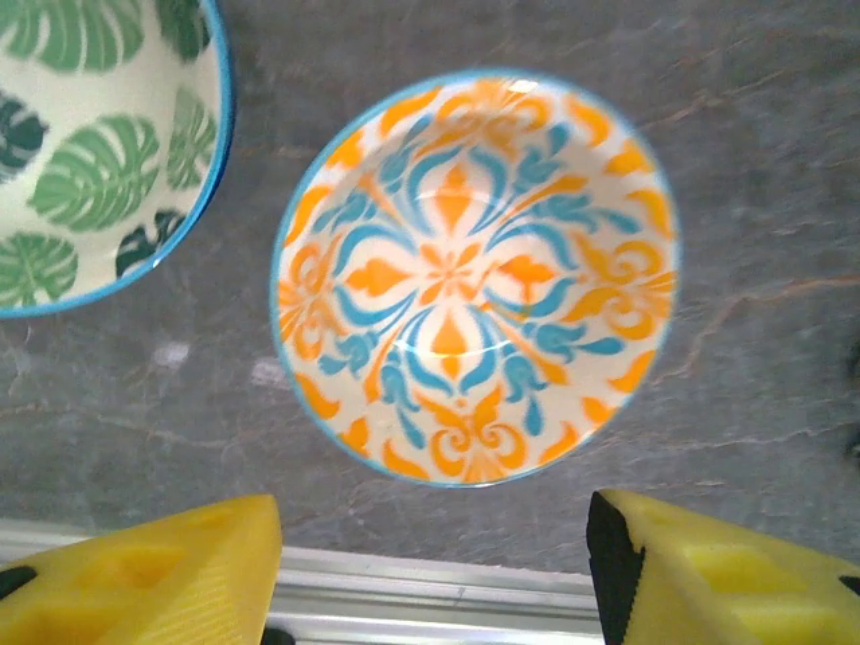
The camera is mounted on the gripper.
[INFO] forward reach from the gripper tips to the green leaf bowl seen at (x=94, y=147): 10.4 centimeters
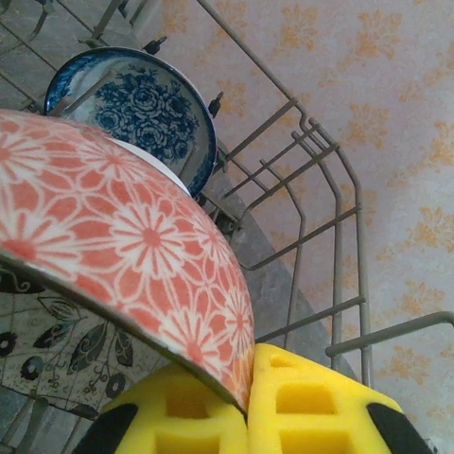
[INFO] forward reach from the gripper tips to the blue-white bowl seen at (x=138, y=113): 22.5 centimeters
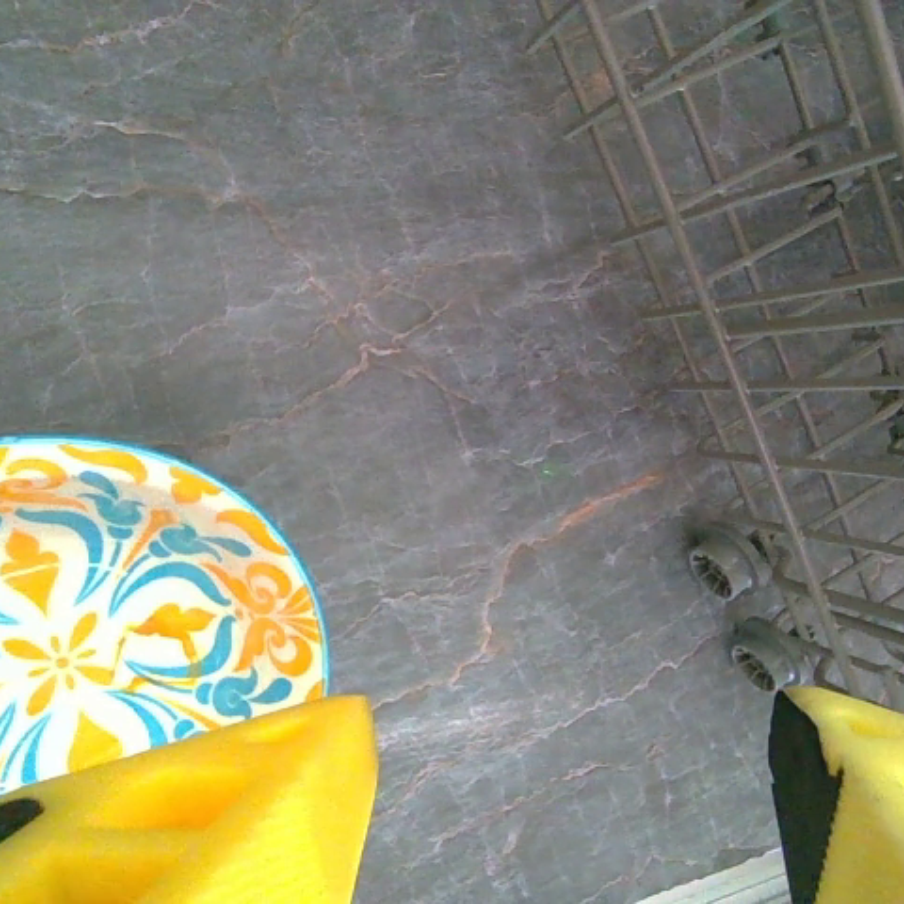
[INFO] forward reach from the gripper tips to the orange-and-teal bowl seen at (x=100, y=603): 9.5 centimeters
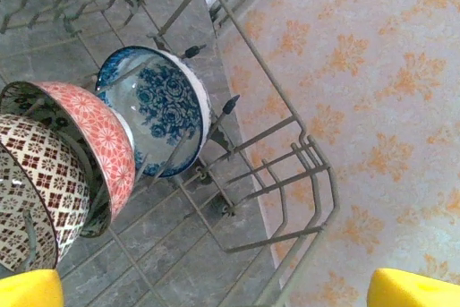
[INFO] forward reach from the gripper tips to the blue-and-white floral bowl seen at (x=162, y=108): 26.4 centimeters
